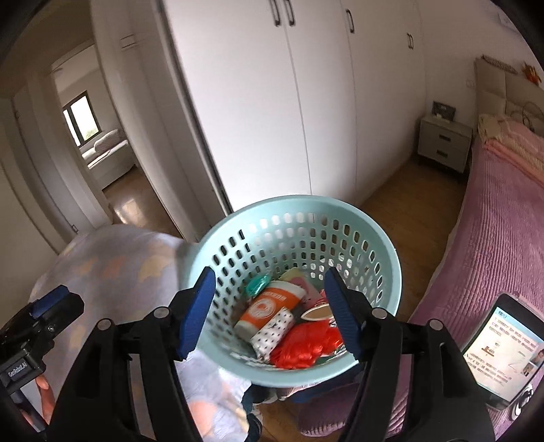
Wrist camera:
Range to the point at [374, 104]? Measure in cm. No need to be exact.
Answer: 88 centimeters.
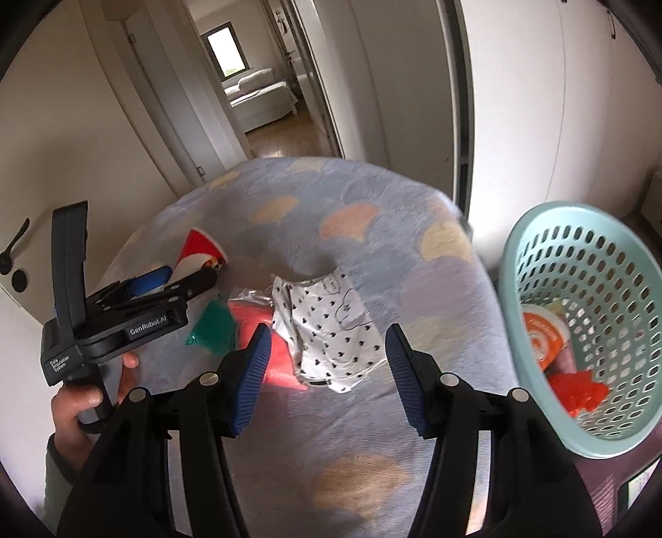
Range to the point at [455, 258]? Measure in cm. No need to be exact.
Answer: 18 centimeters.
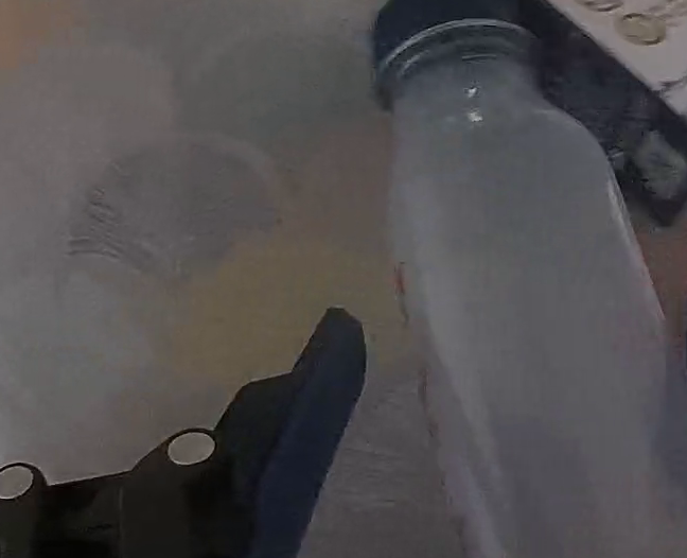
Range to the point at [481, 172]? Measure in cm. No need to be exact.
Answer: 12 centimeters.
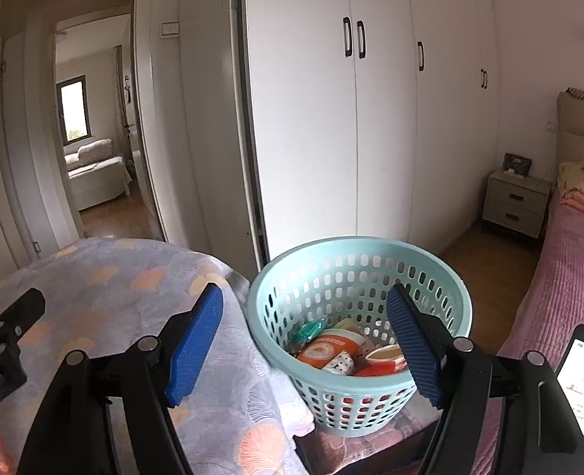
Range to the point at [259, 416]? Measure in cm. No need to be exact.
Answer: 19 centimeters.
